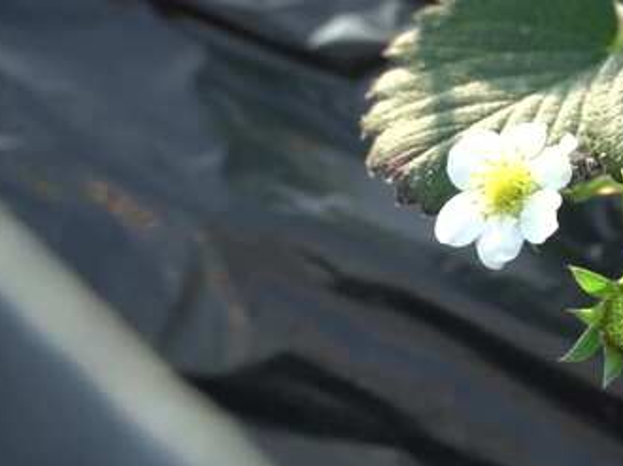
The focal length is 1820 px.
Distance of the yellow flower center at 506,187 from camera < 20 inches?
Yes
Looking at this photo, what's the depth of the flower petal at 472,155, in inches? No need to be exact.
Estimated at 14 inches.
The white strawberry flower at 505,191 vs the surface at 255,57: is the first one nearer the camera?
Yes
